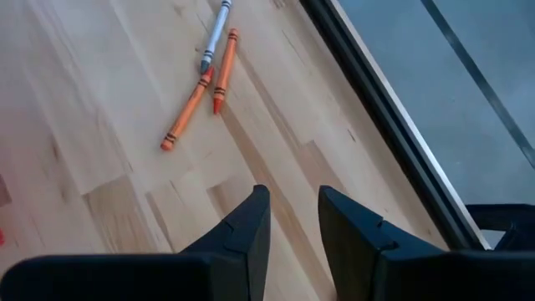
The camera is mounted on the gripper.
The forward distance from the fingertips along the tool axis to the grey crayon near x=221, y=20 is 20.9 cm.
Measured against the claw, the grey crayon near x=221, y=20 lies left.
